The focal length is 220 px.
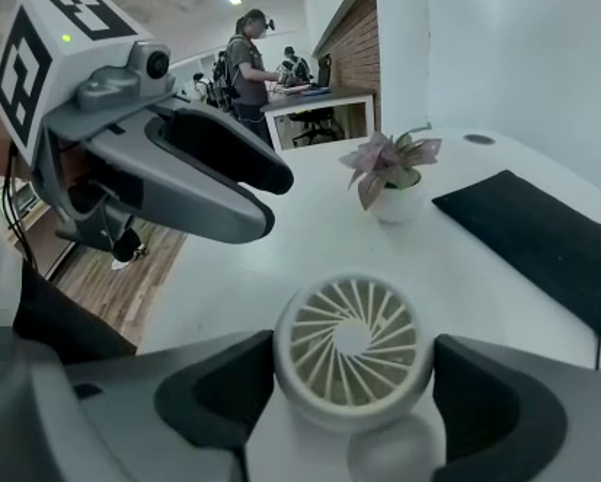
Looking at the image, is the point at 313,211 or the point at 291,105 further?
the point at 291,105

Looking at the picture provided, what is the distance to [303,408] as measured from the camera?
72mm

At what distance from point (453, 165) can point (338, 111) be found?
304.3cm

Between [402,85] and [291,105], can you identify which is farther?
[291,105]

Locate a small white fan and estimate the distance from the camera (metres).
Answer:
(354, 348), 0.079 metres

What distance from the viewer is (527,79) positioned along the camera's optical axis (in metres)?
0.232

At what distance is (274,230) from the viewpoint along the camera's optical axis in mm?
244

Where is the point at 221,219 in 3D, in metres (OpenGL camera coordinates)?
(-0.037, 0.010, -0.105)

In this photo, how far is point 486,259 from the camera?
0.142 metres

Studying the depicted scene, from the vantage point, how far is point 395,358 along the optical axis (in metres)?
0.073

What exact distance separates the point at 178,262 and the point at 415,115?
0.647m

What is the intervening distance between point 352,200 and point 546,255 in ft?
0.698

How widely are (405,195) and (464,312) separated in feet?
0.347

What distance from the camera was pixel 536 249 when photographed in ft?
0.403

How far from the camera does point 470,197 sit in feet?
0.638

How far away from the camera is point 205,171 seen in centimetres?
10.6

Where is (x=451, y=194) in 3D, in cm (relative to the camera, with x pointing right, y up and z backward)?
(17.1, 5.3, -20.7)

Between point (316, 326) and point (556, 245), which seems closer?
point (316, 326)
